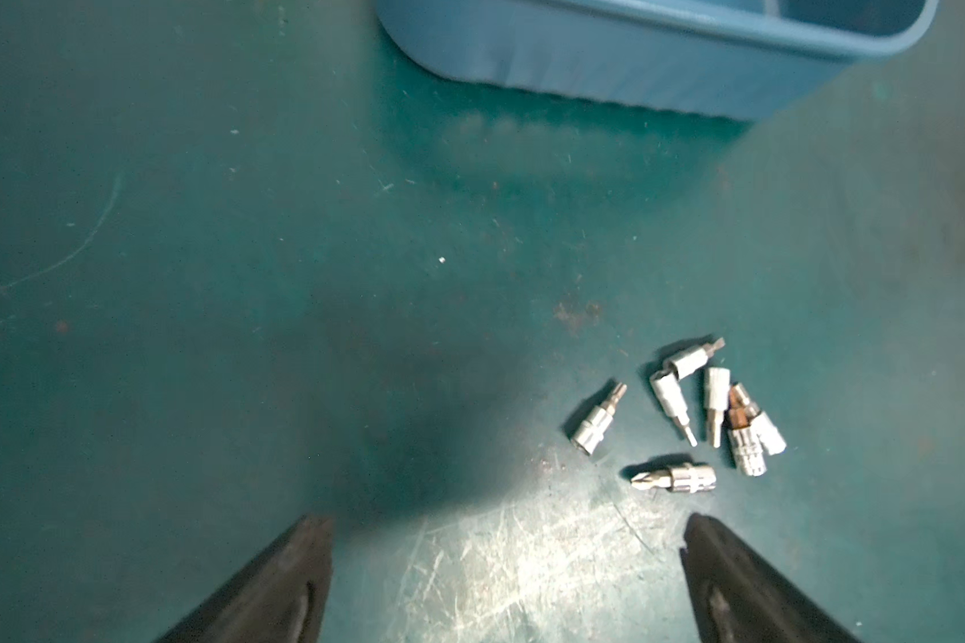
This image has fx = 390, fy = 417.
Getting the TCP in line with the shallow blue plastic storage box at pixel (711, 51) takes 3.0 inches to the right and 4.2 inches up.
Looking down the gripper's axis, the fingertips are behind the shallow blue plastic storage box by 4.3 inches.
